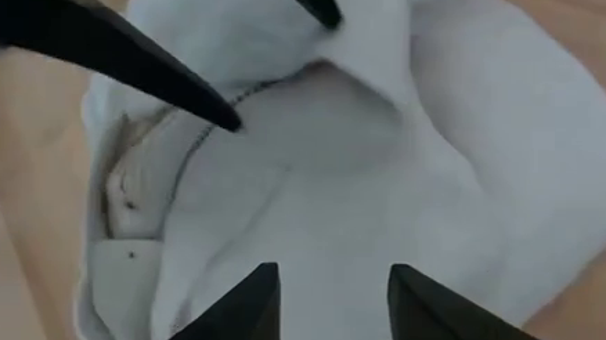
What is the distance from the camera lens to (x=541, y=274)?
0.554 ft

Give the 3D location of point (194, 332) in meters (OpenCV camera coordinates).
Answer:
(-0.017, 0.025, 0.067)

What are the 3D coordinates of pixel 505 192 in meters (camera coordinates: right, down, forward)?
(0.080, 0.009, 0.179)

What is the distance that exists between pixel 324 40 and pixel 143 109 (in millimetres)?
84

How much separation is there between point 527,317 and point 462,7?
14.7cm

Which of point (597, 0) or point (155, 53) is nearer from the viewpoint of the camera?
point (155, 53)

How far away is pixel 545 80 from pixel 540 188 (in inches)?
2.01

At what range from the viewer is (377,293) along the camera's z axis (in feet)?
0.535

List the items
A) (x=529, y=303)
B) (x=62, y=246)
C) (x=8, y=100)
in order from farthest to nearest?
(x=8, y=100)
(x=62, y=246)
(x=529, y=303)

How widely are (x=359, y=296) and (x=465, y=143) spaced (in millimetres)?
80

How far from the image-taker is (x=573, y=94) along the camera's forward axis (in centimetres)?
19.2

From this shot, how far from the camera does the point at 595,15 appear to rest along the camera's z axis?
222mm

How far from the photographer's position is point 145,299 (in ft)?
0.632

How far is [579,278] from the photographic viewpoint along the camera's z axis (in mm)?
173

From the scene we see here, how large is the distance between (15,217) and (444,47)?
0.343 metres

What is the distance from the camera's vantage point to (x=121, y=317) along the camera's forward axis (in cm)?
18.7

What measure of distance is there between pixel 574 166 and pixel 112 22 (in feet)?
0.565

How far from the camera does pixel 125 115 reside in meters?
0.196

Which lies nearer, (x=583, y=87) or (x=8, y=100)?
(x=583, y=87)

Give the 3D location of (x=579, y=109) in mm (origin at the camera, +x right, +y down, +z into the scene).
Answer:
(114, -25, 189)

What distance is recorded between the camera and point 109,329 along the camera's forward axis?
0.185 meters

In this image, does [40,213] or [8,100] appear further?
[8,100]

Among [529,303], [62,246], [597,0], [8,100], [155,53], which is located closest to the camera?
[155,53]
